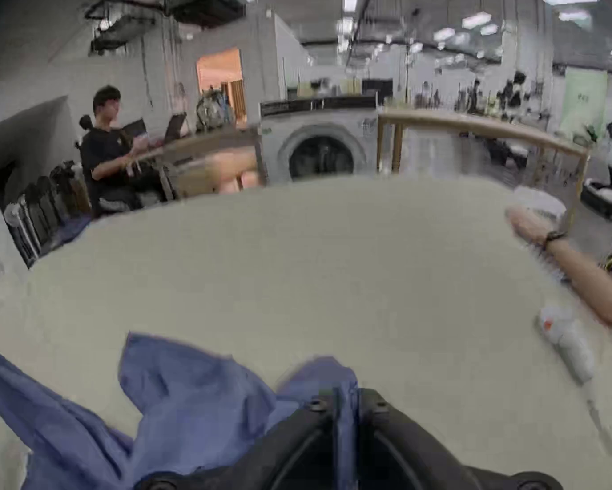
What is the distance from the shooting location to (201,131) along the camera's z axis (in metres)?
1.509

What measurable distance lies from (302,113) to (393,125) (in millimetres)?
473

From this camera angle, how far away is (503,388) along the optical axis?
0.197 metres

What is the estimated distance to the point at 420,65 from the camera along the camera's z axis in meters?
5.744

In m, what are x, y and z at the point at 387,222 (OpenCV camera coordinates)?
(0.179, -0.053, 0.545)

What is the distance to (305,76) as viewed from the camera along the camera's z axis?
6.669 metres

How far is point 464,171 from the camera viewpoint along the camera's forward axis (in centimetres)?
304.2

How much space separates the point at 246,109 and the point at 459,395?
6.572 metres

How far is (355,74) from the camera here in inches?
248.27

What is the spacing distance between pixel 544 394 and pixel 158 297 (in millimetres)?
636

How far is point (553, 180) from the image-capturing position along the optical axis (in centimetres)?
255.7

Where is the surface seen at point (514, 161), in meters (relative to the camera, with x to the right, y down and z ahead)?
(3.018, -1.402, 2.790)

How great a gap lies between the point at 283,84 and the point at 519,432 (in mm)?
6901

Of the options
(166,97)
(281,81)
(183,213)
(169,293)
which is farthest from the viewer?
(281,81)

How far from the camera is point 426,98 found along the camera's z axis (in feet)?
20.488

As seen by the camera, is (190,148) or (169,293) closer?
(169,293)

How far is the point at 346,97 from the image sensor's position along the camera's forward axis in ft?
3.653

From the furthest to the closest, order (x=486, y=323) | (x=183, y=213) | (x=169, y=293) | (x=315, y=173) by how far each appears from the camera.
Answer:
(x=315, y=173), (x=183, y=213), (x=169, y=293), (x=486, y=323)

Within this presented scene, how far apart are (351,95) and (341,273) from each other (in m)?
1.065

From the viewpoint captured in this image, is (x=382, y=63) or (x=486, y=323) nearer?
(x=486, y=323)

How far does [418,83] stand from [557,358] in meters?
8.210

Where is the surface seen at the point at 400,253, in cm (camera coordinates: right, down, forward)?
(17.3, 1.3, 44.3)

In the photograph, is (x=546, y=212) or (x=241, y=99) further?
(x=241, y=99)
